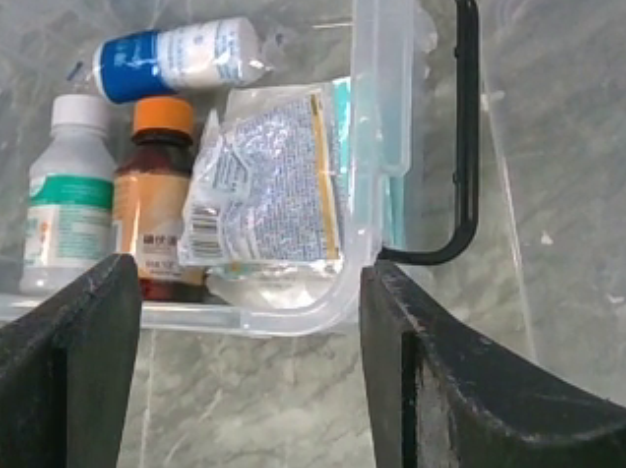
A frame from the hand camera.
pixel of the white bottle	x=71, y=197
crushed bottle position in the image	no crushed bottle visible
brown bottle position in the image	x=156, y=197
